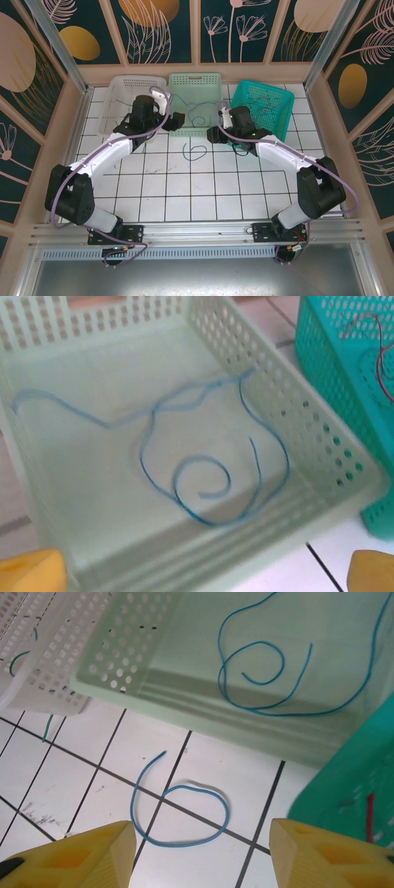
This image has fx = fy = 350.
hand-frame displacement to the light green basket located at 47,332:
left by 6.9 inches / up by 0.4 inches / forward by 12.7 inches
